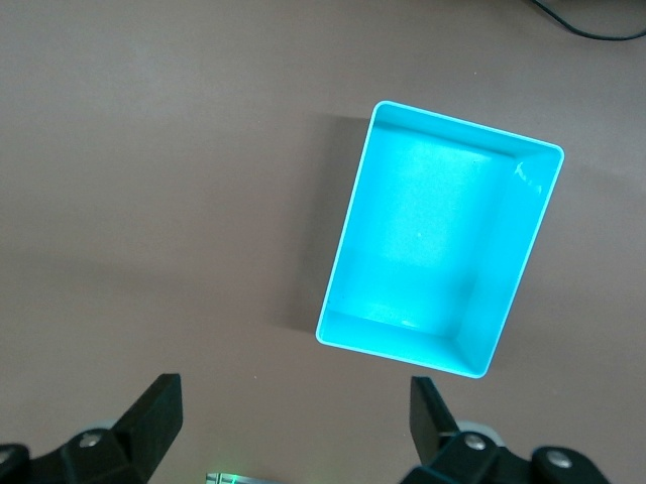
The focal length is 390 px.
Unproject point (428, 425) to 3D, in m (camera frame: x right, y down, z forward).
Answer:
(0.032, 0.057, 0.121)

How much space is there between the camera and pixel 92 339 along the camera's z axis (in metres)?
0.63

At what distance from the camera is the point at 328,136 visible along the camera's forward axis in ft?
1.86

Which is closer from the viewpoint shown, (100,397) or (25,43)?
(25,43)

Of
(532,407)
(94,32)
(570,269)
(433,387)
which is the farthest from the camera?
(532,407)

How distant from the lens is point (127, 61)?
0.55 m

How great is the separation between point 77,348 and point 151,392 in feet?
2.06

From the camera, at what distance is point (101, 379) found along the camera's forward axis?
64.9 centimetres

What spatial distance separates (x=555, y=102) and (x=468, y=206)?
0.619 ft

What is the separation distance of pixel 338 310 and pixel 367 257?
96 mm

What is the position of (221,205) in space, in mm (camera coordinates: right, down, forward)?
(-156, -58, 588)

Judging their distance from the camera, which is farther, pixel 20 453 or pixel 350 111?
pixel 350 111

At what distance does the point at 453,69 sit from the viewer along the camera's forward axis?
546mm

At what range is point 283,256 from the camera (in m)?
0.60

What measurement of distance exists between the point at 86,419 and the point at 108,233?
336 millimetres

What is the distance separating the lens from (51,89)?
0.56 meters

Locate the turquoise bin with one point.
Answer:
(348,237)

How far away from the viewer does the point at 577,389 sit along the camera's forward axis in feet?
2.11
